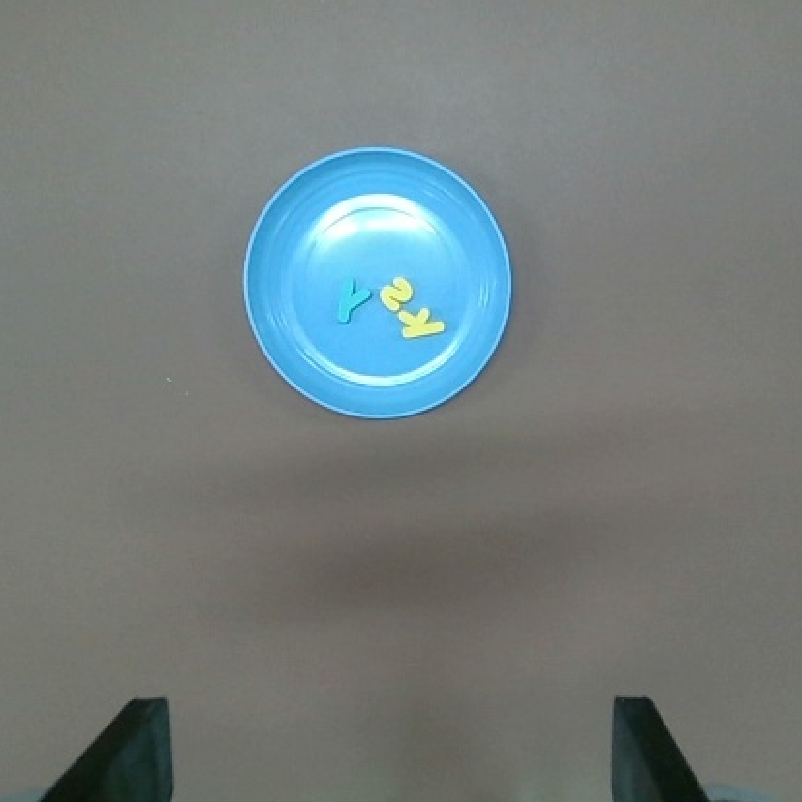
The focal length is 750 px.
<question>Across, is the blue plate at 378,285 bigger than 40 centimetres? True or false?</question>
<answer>false</answer>
